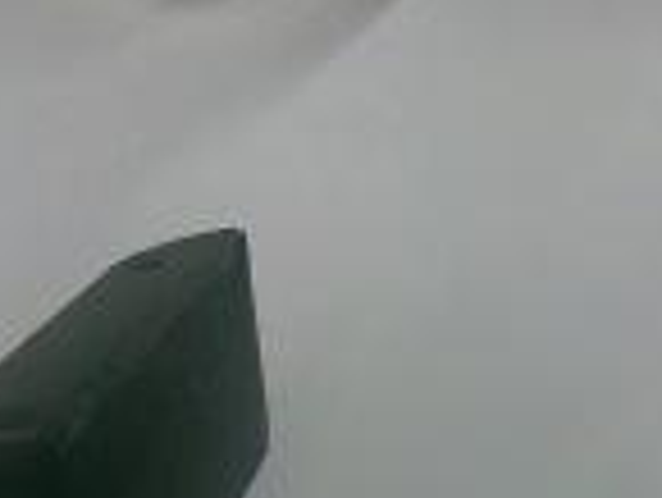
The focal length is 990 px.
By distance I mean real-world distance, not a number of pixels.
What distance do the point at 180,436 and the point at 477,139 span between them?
0.12 meters

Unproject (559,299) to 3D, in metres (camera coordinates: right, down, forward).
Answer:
(0.040, 0.009, 0.170)

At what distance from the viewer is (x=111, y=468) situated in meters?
0.08

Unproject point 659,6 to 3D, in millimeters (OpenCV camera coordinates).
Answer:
(74, -55, 219)

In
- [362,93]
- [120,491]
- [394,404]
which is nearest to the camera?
[120,491]

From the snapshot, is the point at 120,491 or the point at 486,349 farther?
the point at 486,349

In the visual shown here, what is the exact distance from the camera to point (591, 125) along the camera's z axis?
197 millimetres

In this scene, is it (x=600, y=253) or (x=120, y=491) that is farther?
(x=600, y=253)

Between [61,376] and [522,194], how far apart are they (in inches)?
4.84

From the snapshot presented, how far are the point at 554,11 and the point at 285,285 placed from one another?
9.2 cm

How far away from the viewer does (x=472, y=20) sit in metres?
0.23

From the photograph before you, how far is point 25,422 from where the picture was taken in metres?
0.08

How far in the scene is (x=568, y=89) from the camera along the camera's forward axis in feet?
0.67

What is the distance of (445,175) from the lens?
195 millimetres

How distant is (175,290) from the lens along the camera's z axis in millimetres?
94

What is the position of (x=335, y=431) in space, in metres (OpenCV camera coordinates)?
(0.001, 0.029, 0.161)

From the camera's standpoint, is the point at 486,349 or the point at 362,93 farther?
the point at 362,93

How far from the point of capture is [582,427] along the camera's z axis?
0.502 ft

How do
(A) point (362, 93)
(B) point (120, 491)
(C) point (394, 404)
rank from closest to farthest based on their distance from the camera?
(B) point (120, 491), (C) point (394, 404), (A) point (362, 93)

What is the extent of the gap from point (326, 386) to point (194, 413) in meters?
0.08

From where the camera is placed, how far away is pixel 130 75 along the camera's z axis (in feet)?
0.75

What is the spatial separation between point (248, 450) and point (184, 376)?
0.050 ft

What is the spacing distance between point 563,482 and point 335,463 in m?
0.04
